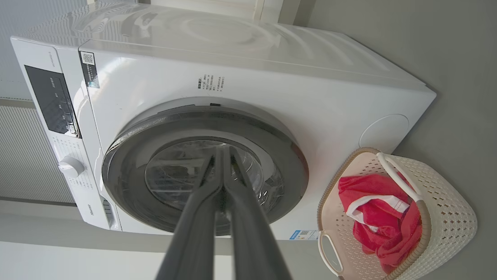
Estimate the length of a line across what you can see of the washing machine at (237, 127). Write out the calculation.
Real span ≈ 75.2 cm
Edges: (37, 107), (397, 144)
Apparent span = √((397 - 37)² + (144 - 107)²) = 362 px
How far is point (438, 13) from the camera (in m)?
0.46
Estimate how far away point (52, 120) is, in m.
0.45
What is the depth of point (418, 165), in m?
0.42
